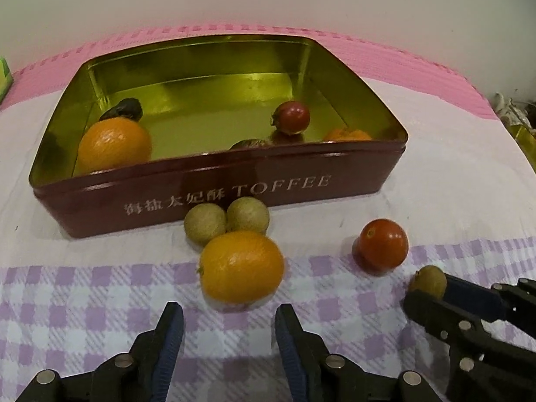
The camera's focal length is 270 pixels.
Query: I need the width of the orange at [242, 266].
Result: 4.1 centimeters.
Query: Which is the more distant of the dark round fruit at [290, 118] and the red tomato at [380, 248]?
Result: The dark round fruit.
